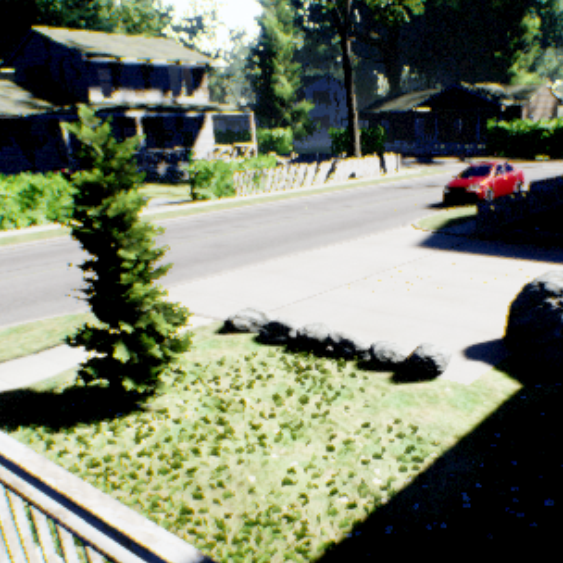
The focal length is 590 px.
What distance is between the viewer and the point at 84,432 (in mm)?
7714

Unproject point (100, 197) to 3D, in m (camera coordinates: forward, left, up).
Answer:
(7.95, 2.17, 0.97)

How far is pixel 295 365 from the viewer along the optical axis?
9255 millimetres

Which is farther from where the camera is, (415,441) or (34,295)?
(34,295)

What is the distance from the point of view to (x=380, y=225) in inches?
853

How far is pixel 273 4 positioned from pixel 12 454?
7853 centimetres

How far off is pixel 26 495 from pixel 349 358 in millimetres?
6704

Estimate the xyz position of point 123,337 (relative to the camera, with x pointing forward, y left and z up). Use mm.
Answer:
(7985, 1994, -781)

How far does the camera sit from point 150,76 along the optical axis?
48.3 meters

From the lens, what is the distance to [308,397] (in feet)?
26.4

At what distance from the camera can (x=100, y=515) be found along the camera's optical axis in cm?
241

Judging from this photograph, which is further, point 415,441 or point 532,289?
point 532,289

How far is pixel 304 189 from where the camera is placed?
1338 inches

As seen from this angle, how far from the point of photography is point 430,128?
70635 millimetres

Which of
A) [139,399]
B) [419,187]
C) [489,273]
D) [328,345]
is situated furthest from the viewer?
[419,187]

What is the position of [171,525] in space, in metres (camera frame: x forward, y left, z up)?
(5.57, 1.03, -2.33)

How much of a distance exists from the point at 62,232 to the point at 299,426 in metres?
18.3

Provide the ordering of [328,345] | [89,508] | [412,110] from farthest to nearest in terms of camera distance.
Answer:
[412,110] → [328,345] → [89,508]

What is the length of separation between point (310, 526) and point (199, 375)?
407 centimetres

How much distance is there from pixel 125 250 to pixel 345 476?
401cm

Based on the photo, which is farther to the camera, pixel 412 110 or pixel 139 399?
pixel 412 110

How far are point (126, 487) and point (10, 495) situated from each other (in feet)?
10.6

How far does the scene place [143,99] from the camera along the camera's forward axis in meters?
48.0
